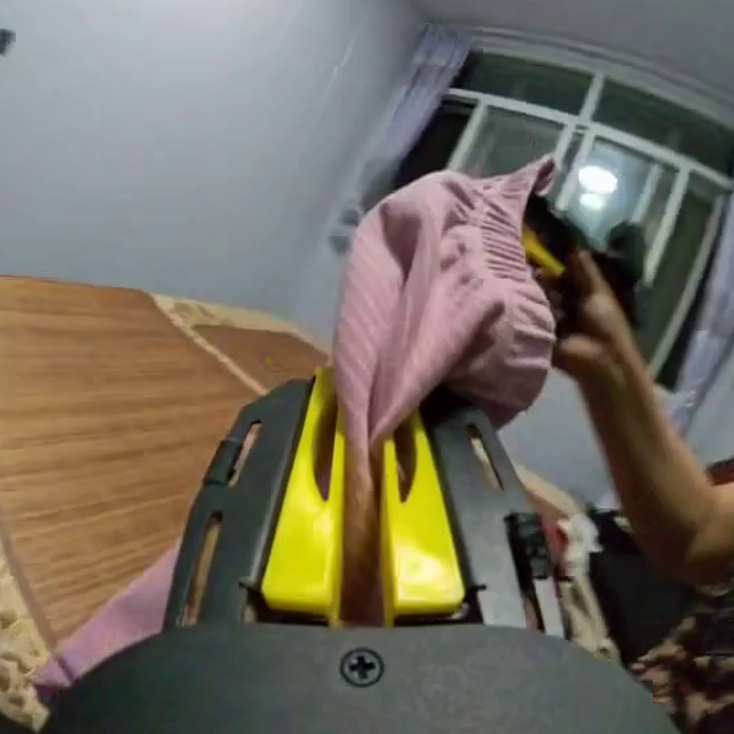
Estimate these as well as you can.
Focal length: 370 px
Pixel x=625, y=142 has a depth from the camera of 2.09 m.
Pixel x=220, y=425 has a depth from the camera of 0.95 m.
Pixel x=118, y=547 has a depth from the camera of 0.49 m.
Pixel x=501, y=64 has a depth from the camera of 2.48 m.
Pixel x=331, y=685 has a depth from the camera of 0.04 m.
